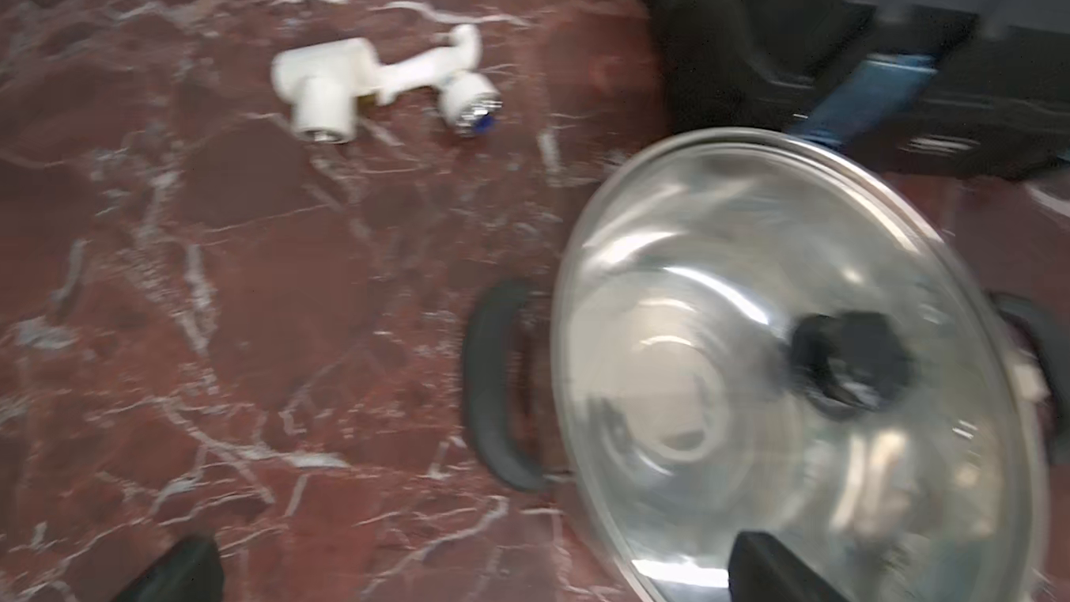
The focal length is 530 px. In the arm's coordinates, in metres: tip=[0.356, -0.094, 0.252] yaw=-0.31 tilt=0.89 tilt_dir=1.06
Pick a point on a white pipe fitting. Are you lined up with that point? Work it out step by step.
White pipe fitting: pixel (380, 85)
Where the gripper would land if lowered vertically: (380, 511)
Error right in the picture ≈ -0.018 m
Error up in the picture ≈ 0.258 m
Picture right, in the arm's axes = (cos(yaw), sin(yaw)) = (cos(-0.31), sin(-0.31)) = (0.952, -0.305)
Picture up, in the arm's axes = (-sin(yaw), cos(yaw)) = (0.305, 0.952)
Move = error right · picture right + error up · picture up = -0.018 · (0.952, -0.305) + 0.258 · (0.305, 0.952) = (0.062, 0.251) m
Target = tip + move = (0.356, -0.094) + (0.062, 0.251) = (0.418, 0.157) m
Distance to move = √(0.062² + 0.251²) = 0.259 m
Lined up (within 0.02 m)? 0.259 ≥ 0.02, so no
